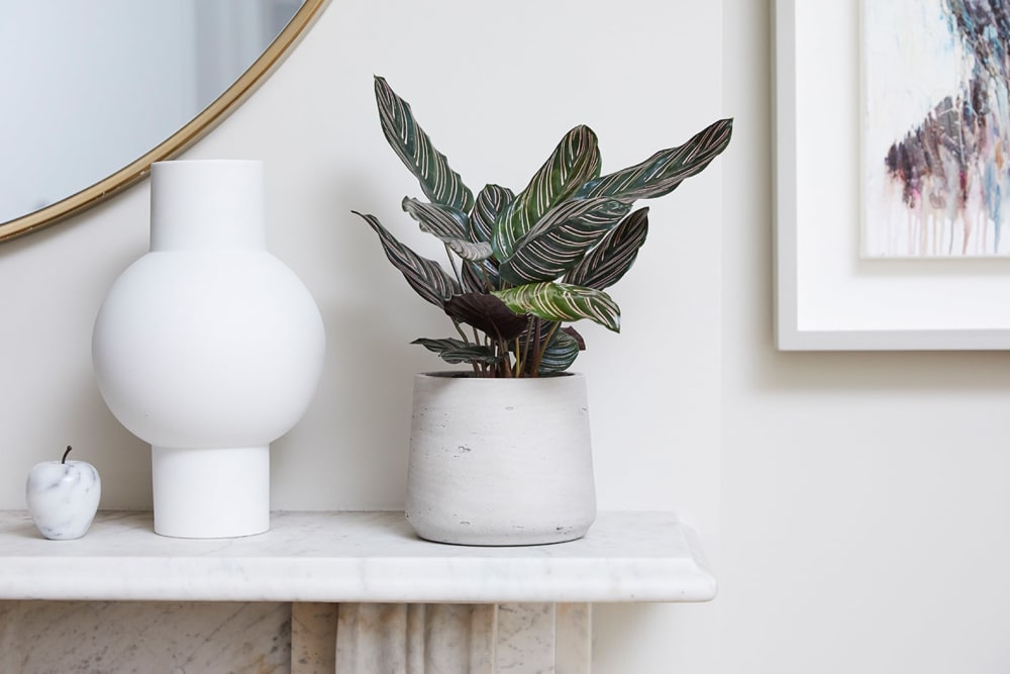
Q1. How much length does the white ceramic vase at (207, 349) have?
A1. 1.1 feet

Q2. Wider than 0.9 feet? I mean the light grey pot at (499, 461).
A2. no

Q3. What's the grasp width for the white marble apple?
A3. 0.2 feet

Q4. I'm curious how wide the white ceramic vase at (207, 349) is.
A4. 0.7 feet

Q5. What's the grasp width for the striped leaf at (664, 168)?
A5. 0.1 feet

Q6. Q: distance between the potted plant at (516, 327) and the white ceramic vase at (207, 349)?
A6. 0.9 feet

